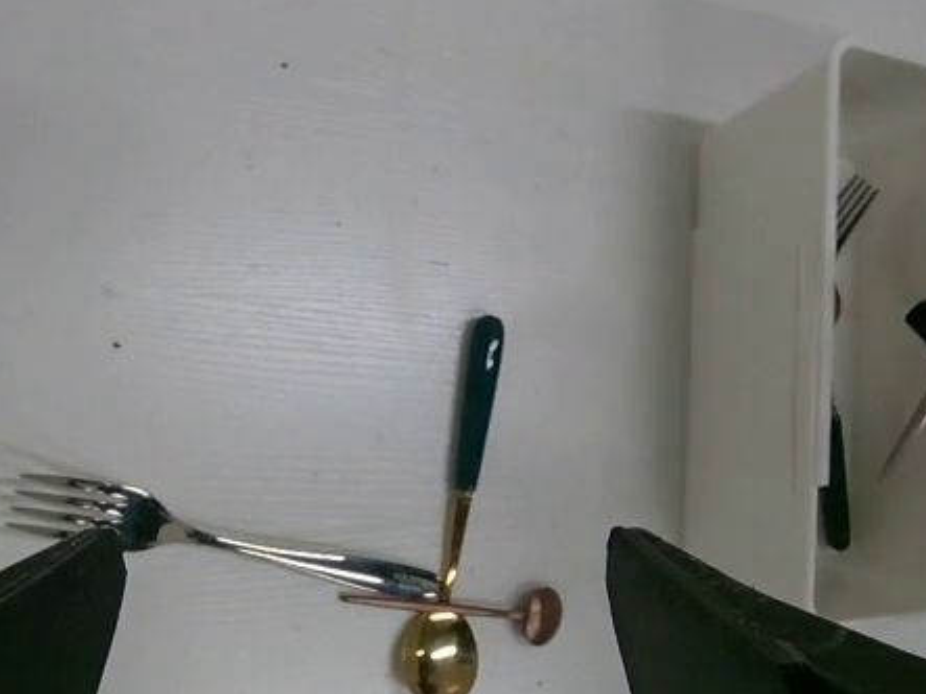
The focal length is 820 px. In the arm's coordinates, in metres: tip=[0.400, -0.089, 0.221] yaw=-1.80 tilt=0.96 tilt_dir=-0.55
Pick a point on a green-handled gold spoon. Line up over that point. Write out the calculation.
Green-handled gold spoon: pixel (471, 444)
Spot straight below the gripper: (177, 498)
Offset right in the picture ≈ 0.134 m
Offset up in the picture ≈ 0.022 m
Picture right, in the arm's axes = (cos(yaw), sin(yaw)) = (cos(-1.80), sin(-1.80)) = (-0.227, -0.974)
Picture up, in the arm's axes = (-sin(yaw), cos(yaw)) = (0.974, -0.227)
Move = offset right * picture right + offset up * picture up = 0.134 * (-0.227, -0.974) + 0.022 * (0.974, -0.227) = (-0.009, -0.136) m
Target = tip + move = (0.400, -0.089) + (-0.009, -0.136) = (0.391, -0.225) m
Distance to move = sqrt((-0.009)^2 + (-0.136)^2) = 0.136 m
Lined up to begin with (within 0.02 m)? 0.136 >= 0.02, so no
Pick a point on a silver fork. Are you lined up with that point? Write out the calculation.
Silver fork: pixel (218, 542)
Spot straight below the gripper: (177, 498)
Offset right in the picture ≈ 0.017 m
Offset up in the picture ≈ -0.019 m
Picture right, in the arm's axes = (cos(yaw), sin(yaw)) = (cos(-1.80), sin(-1.80)) = (-0.227, -0.974)
Picture up, in the arm's axes = (-sin(yaw), cos(yaw)) = (0.974, -0.227)
Move = offset right * picture right + offset up * picture up = 0.017 * (-0.227, -0.974) + (-0.019) * (0.974, -0.227) = (-0.022, -0.012) m
Target = tip + move = (0.400, -0.089) + (-0.022, -0.012) = (0.378, -0.101) m
Distance to move = sqrt((-0.022)^2 + (-0.012)^2) = 0.025 m
Lined up (within 0.02 m)? 0.025 >= 0.02, so no
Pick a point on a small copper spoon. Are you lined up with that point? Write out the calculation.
Small copper spoon: pixel (473, 607)
Spot straight below the gripper: (177, 498)
Offset right in the picture ≈ 0.140 m
Offset up in the picture ≈ -0.057 m
Picture right, in the arm's axes = (cos(yaw), sin(yaw)) = (cos(-1.80), sin(-1.80)) = (-0.227, -0.974)
Picture up, in the arm's axes = (-sin(yaw), cos(yaw)) = (0.974, -0.227)
Move = offset right * picture right + offset up * picture up = 0.140 * (-0.227, -0.974) + (-0.057) * (0.974, -0.227) = (-0.087, -0.123) m
Target = tip + move = (0.400, -0.089) + (-0.087, -0.123) = (0.313, -0.212) m
Distance to move = sqrt((-0.087)^2 + (-0.123)^2) = 0.151 m
Lined up (within 0.02 m)? 0.151 >= 0.02, so no
